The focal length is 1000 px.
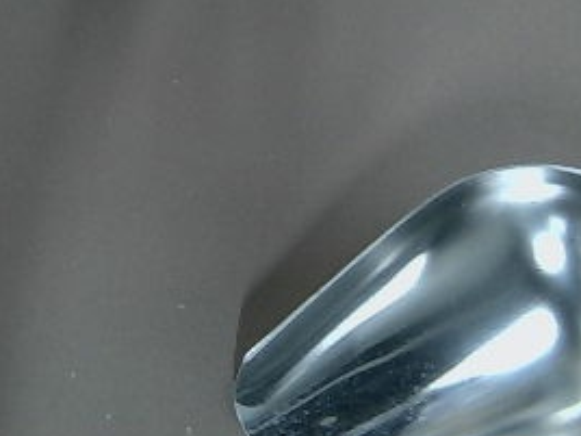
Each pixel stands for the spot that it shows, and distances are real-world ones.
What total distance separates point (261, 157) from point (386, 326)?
0.071 metres

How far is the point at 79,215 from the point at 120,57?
5.7cm

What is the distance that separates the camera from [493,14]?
1.197 feet

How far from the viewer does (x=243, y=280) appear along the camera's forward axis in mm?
355

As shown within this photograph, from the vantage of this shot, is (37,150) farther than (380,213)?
No

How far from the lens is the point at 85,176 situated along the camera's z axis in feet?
1.121

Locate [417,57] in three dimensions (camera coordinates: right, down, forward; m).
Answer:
(0.045, -0.057, 0.361)

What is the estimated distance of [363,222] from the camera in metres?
0.362

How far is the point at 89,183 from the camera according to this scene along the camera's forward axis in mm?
342

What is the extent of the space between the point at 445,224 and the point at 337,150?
4.6cm

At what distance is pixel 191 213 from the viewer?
1.147 feet

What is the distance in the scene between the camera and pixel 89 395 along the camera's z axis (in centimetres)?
34.7

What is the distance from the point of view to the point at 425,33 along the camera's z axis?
1.183 ft

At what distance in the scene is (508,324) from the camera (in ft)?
1.147

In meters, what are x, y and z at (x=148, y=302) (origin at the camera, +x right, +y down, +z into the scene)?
(-0.049, 0.029, 0.349)

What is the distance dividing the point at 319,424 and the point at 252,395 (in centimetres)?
2.4

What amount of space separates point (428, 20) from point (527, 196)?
72 millimetres

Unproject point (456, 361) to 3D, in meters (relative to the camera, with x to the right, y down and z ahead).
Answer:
(0.054, 0.047, 0.350)

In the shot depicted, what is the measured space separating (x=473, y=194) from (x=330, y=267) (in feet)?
0.189
